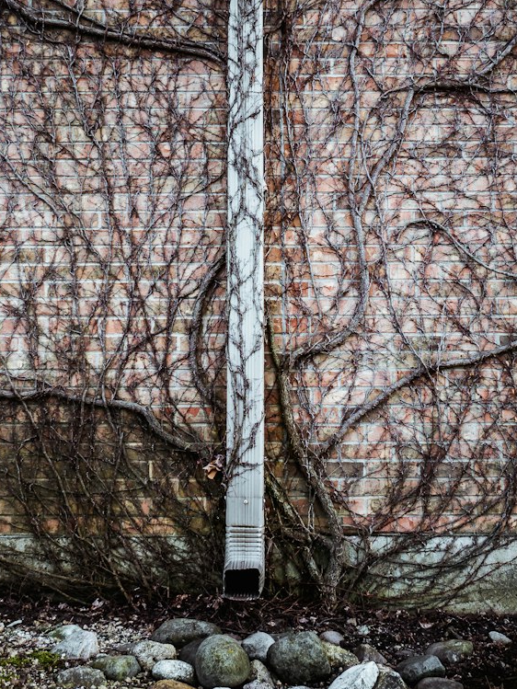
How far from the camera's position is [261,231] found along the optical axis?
329 centimetres

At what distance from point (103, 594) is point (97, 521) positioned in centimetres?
31

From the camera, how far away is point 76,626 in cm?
307

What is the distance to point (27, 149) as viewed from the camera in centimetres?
340

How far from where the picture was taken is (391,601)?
11.2 ft

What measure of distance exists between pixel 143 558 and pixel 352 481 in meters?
0.98

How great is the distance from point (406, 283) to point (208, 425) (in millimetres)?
1089

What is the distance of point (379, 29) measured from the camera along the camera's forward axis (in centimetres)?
342

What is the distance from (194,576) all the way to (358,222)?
172 cm

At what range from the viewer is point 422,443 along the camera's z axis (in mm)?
3426

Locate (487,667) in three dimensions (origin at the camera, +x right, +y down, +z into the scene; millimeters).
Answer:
(838, 1178, 2919)

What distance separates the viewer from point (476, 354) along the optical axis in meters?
3.43

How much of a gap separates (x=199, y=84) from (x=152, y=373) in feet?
4.38

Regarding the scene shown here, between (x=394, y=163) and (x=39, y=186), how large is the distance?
1625 millimetres

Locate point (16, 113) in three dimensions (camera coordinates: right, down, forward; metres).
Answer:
(-1.12, -1.06, 3.40)

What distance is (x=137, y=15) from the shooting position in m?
3.39

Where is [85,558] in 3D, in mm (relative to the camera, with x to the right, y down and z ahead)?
(-760, 930, 3399)

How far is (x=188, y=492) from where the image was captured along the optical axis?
134 inches
